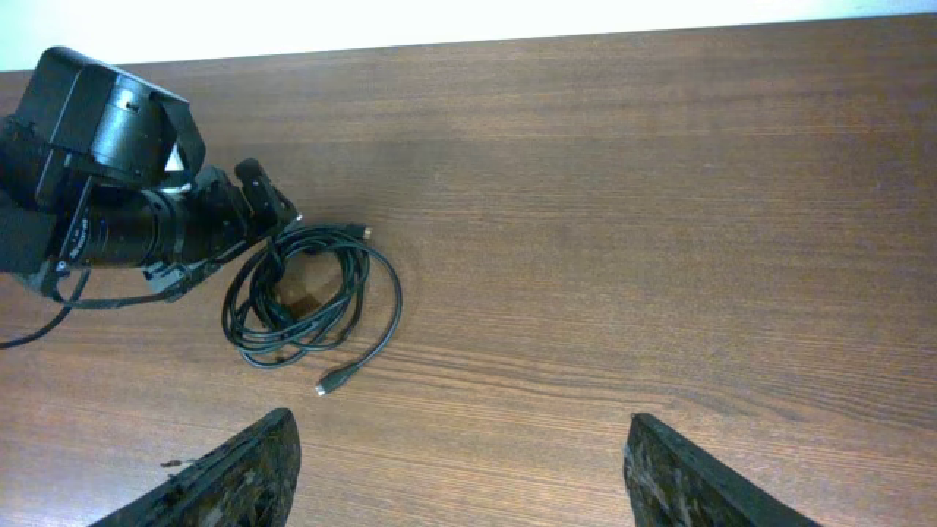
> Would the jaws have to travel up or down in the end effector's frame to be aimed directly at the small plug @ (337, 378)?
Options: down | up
down
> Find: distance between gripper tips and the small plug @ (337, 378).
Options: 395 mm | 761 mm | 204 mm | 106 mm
395 mm
